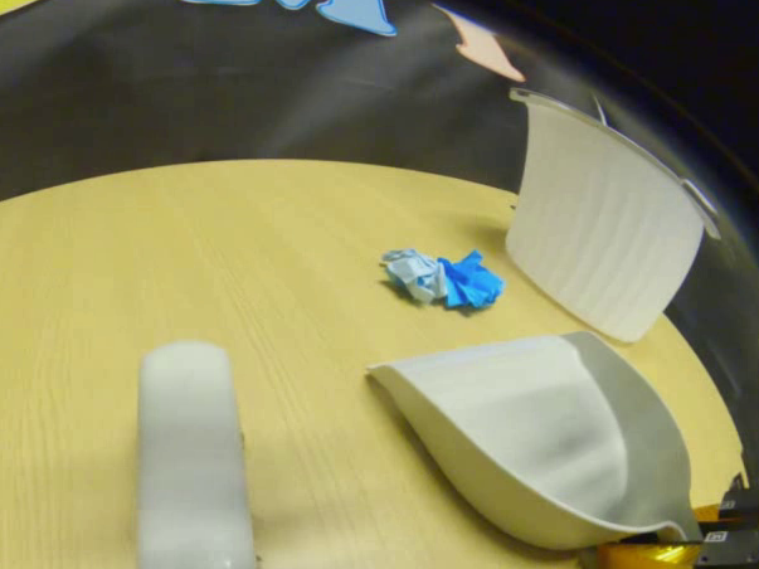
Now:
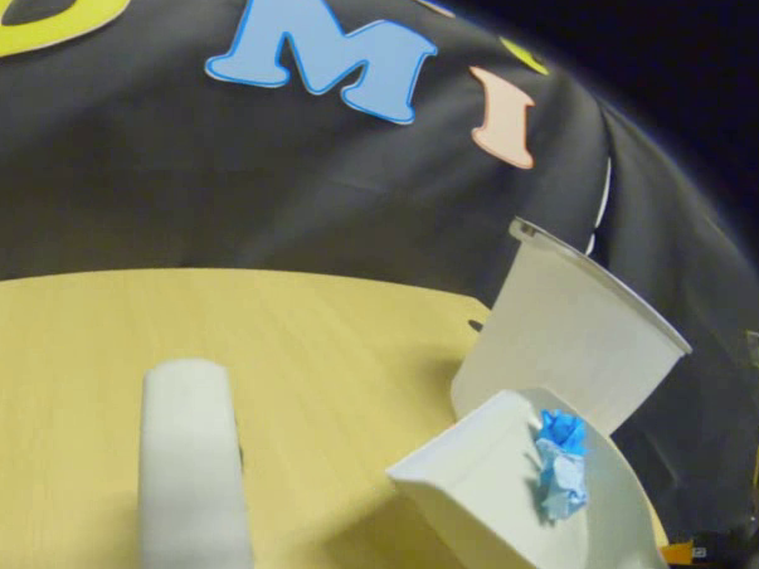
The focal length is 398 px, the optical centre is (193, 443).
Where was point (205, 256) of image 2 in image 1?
[219, 149]
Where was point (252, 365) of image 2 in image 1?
[264, 220]
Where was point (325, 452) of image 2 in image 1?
[341, 280]
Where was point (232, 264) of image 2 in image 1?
[248, 156]
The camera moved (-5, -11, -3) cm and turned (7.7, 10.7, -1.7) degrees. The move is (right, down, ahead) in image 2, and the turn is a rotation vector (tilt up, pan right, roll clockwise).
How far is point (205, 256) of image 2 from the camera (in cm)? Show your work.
Match in image 1: (219, 149)
Lens distortion: too large to triangulate
Estimated depth ~ 50.2 cm
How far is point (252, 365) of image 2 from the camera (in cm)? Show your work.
Match in image 1: (264, 220)
Lens distortion: too large to triangulate
Estimated depth ~ 40.0 cm
